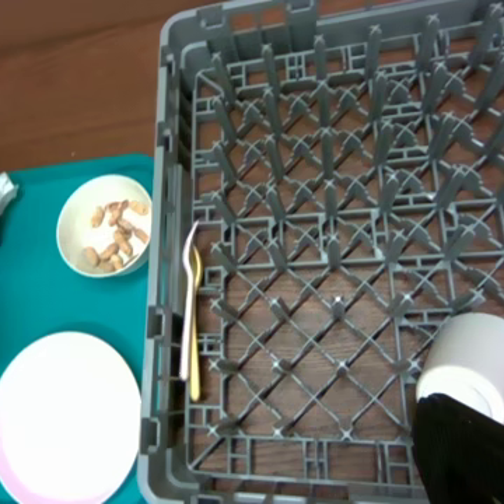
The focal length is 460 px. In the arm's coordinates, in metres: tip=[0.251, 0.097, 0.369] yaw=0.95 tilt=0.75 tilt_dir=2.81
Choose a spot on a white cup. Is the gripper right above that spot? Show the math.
White cup: pixel (482, 363)
Spot straight below the gripper: (302, 391)
Error right in the picture ≈ 0.129 m
Error up in the picture ≈ 0.021 m
Picture right, in the arm's axes = (cos(yaw), sin(yaw)) = (cos(0.95), sin(0.95)) = (0.582, 0.813)
Picture up, in the arm's axes = (-sin(yaw), cos(yaw)) = (-0.813, 0.582)
Move = error right · picture right + error up · picture up = 0.129 · (0.582, 0.813) + 0.021 · (-0.813, 0.582) = (0.058, 0.117) m
Target = tip + move = (0.251, 0.097) + (0.058, 0.117) = (0.309, 0.214) m
Length of the move = √(0.058² + 0.117²) = 0.131 m
Lined up (within 0.02 m)? 0.131 ≥ 0.02, so no
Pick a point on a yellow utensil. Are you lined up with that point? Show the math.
Yellow utensil: pixel (196, 256)
Spot straight below the gripper: (302, 391)
Error right in the picture ≈ -0.098 m
Error up in the picture ≈ 0.133 m
Picture right, in the arm's axes = (cos(yaw), sin(yaw)) = (cos(0.95), sin(0.95)) = (0.582, 0.813)
Picture up, in the arm's axes = (-sin(yaw), cos(yaw)) = (-0.813, 0.582)
Move = error right · picture right + error up · picture up = -0.098 · (0.582, 0.813) + 0.133 · (-0.813, 0.582) = (-0.165, -0.002) m
Target = tip + move = (0.251, 0.097) + (-0.165, -0.002) = (0.086, 0.095) m
Length of the move = √((-0.165)² + (-0.002)²) = 0.165 m
Lined up (within 0.02 m)? 0.165 ≥ 0.02, so no
